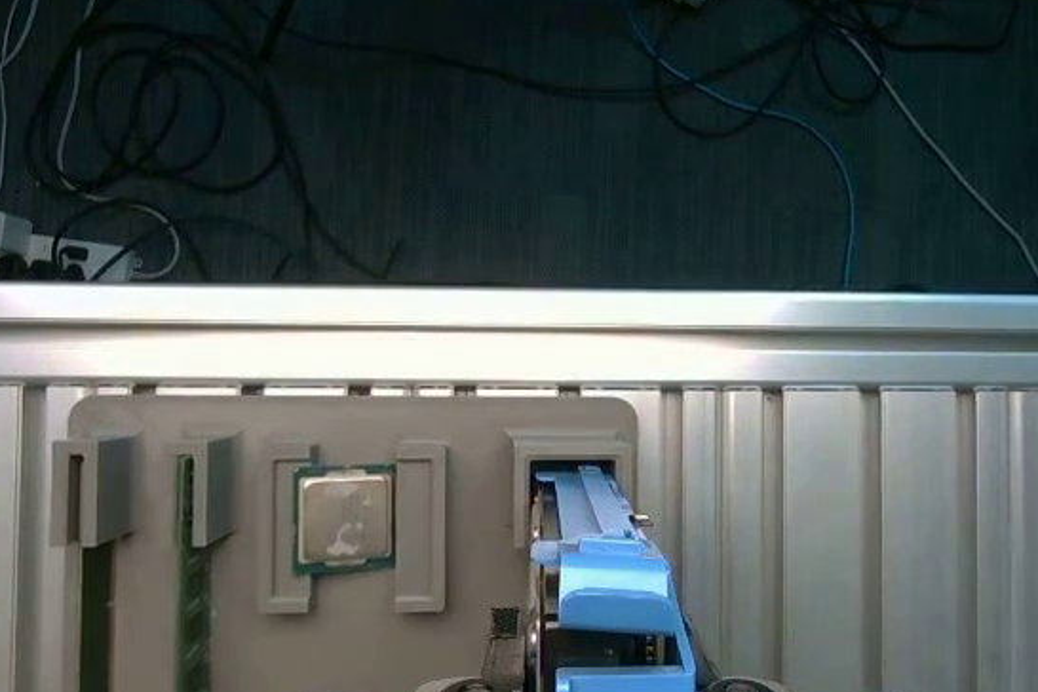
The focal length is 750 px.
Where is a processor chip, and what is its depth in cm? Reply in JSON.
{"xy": [346, 502], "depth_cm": 26.7}
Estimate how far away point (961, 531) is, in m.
0.298
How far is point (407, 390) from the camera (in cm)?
28.8
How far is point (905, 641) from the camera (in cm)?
29.5
